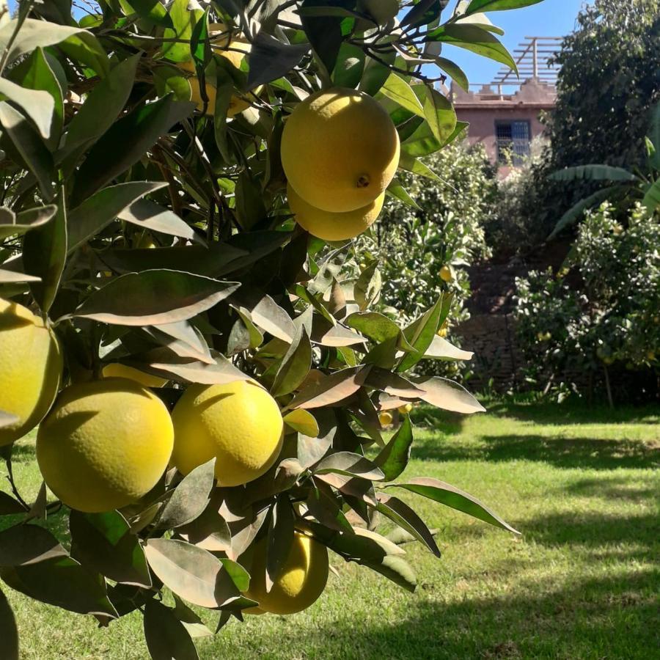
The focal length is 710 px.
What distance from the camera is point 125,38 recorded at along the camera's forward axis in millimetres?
595

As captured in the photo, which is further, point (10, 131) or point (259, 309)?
point (259, 309)

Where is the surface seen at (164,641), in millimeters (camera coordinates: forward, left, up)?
(531, 123, -232)

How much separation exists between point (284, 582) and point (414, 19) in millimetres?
468

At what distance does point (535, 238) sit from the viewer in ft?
36.5

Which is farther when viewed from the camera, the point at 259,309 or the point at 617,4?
the point at 617,4

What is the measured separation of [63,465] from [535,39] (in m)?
16.4

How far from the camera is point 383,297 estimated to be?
521 cm

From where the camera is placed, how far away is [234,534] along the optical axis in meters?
0.55

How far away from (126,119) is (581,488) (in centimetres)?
466

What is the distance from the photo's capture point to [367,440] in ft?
2.41

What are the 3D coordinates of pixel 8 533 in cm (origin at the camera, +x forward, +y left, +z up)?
(42, 19, -12)

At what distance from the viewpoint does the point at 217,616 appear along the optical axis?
9.31 ft

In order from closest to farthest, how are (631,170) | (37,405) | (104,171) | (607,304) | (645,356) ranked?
(37,405) < (104,171) < (645,356) < (607,304) < (631,170)

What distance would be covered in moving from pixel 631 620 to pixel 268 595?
251 centimetres

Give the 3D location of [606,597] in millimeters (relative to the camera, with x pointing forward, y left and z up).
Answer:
(2877, -1119, -1080)

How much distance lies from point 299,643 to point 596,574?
4.60ft

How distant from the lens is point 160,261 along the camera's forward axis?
1.57ft

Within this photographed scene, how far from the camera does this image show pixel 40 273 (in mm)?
398

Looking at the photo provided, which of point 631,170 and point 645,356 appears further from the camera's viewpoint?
point 631,170

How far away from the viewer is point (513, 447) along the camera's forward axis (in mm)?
6059

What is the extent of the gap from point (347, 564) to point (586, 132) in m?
9.52

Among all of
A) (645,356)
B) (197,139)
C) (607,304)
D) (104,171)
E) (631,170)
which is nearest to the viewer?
(104,171)
